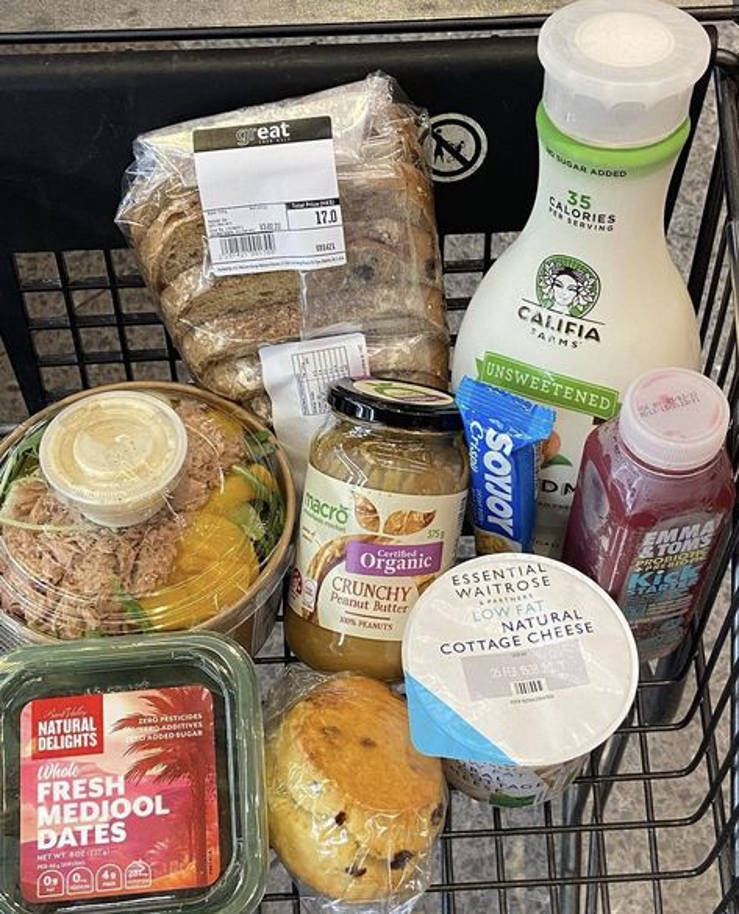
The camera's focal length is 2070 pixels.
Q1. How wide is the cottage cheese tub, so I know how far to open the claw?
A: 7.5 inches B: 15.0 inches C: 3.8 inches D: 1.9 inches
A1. C

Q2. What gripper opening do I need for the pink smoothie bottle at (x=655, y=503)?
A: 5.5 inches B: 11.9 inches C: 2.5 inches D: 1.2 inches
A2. C

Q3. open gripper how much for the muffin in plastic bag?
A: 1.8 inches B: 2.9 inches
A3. B

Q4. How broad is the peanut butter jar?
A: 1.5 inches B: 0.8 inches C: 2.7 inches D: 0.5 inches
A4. C

